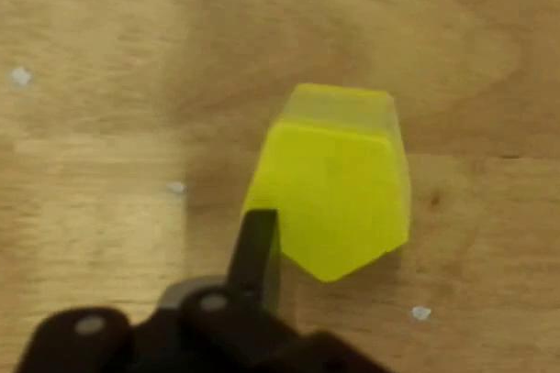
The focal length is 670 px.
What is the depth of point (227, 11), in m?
0.191
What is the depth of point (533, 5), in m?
0.200
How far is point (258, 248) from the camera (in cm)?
13.3
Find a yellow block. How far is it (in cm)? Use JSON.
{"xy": [331, 166], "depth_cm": 15.1}
